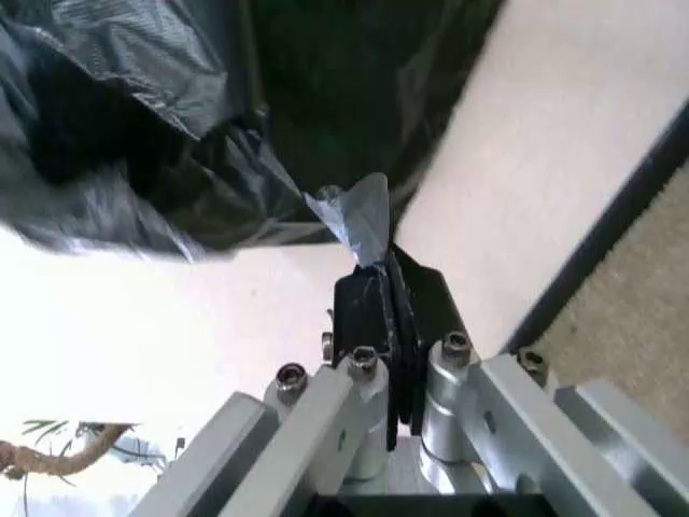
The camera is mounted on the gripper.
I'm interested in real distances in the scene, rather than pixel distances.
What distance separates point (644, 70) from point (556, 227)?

16.1 cm

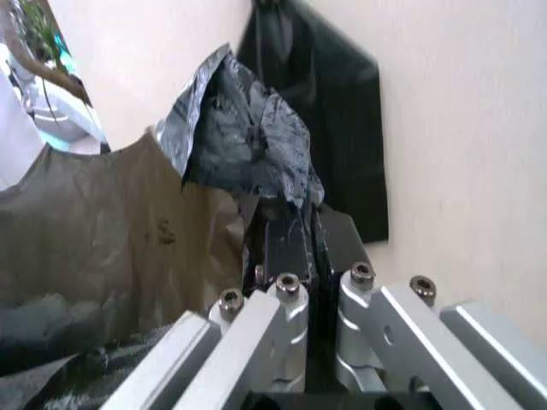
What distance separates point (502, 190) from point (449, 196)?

7.2 cm

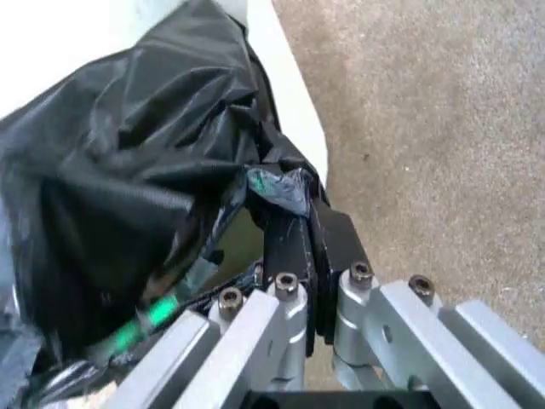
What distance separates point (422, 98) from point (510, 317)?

20.8 cm

